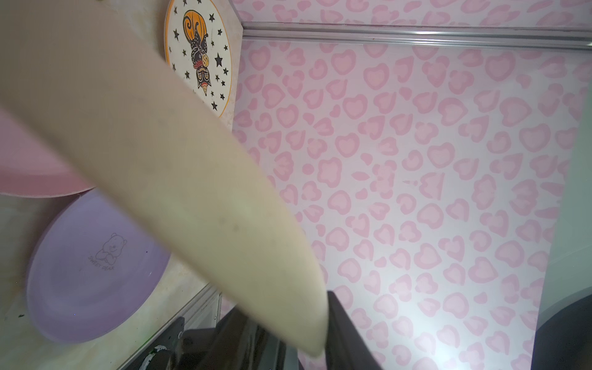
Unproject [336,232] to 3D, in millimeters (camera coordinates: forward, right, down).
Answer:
(653, 148, 140)

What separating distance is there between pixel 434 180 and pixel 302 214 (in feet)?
1.314

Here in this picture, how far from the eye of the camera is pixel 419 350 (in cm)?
62.8

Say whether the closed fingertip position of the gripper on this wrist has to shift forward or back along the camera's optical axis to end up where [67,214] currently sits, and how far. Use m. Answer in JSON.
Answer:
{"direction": "forward", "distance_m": 0.143}

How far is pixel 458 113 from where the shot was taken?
58.3cm

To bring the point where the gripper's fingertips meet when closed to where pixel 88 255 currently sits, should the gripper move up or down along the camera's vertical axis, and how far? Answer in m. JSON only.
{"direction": "down", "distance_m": 0.036}

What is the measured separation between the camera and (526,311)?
58.2cm

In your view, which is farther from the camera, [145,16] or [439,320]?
[439,320]

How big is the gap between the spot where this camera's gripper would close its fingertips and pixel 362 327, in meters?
0.709

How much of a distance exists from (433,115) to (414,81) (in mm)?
107

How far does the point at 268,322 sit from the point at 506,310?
0.872 metres

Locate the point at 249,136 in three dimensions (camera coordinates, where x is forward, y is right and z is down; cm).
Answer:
(68.4, -13.2, -15.0)

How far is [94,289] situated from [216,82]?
0.425 m

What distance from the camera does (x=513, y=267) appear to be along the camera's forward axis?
582 millimetres

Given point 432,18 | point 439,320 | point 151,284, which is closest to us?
point 151,284

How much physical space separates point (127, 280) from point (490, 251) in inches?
34.45

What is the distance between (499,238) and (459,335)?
29.1 cm

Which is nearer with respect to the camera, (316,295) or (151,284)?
(316,295)

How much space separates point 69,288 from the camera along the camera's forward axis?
25.3 centimetres

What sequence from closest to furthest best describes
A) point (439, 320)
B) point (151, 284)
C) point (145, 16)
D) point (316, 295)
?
point (316, 295) → point (145, 16) → point (151, 284) → point (439, 320)

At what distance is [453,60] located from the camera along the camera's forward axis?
1.890ft

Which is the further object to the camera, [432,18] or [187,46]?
[432,18]

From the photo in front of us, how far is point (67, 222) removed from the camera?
24.2cm

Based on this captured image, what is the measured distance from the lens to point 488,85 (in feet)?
1.858

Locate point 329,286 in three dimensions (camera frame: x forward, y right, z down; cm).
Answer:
(66.4, 13.0, 30.6)

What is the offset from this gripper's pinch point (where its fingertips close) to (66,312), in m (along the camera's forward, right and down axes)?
(0.156, -0.272, 0.095)

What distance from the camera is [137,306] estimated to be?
331 millimetres
